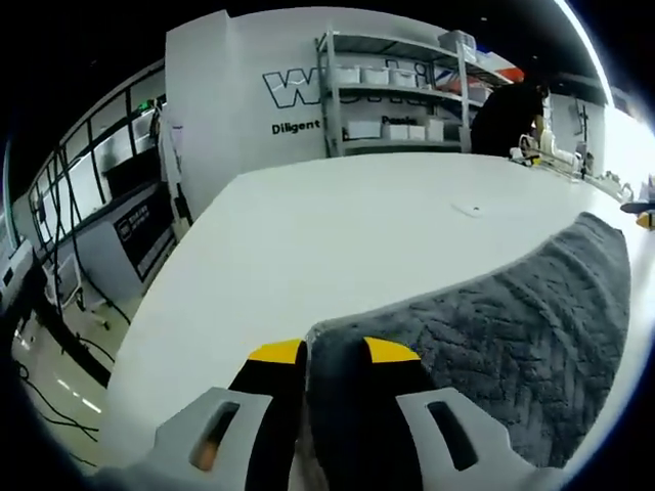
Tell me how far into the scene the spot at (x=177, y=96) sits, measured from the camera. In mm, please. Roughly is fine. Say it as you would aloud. one thousand four hundred fifteen millimetres
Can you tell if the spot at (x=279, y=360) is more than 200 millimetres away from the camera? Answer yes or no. no
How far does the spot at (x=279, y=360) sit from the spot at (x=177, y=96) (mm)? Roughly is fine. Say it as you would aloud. two thousand six hundred one millimetres
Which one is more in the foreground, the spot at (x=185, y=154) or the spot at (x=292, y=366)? the spot at (x=292, y=366)
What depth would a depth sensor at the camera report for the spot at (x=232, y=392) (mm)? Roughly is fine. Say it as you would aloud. sixty-one millimetres
